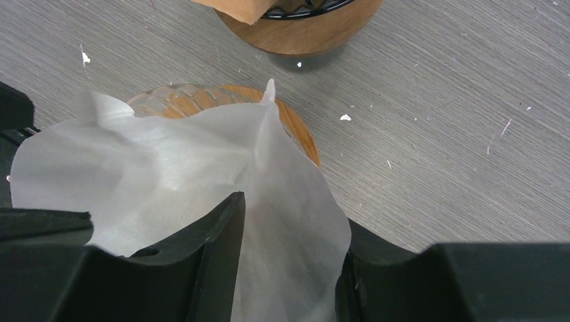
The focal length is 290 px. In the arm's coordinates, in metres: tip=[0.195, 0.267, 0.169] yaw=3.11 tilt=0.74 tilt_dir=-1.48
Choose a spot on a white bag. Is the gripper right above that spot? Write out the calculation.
White bag: pixel (145, 171)
Going straight down, the gripper lands at: (294, 160)
Offset right in the picture: about -0.060 m
Offset up in the picture: about 0.016 m, after correcting for the viewing angle (in raw pixels, the point is below the landing spot)
Picture right, in the arm's axes = (cos(yaw), sin(yaw)) = (cos(3.11), sin(3.11)) = (-1.000, 0.032)
Picture up, in the arm's axes = (-sin(yaw), cos(yaw)) = (-0.032, -1.000)
Move = offset right * picture right + offset up * picture up = -0.060 * (-1.000, 0.032) + 0.016 * (-0.032, -1.000) = (0.059, -0.018) m
Target = tip + move = (0.195, 0.267) + (0.059, -0.018) = (0.254, 0.249) m
Length of the move = sqrt(0.059^2 + (-0.018)^2) = 0.062 m
Lined up (within 0.02 m)? 0.062 >= 0.02, so no
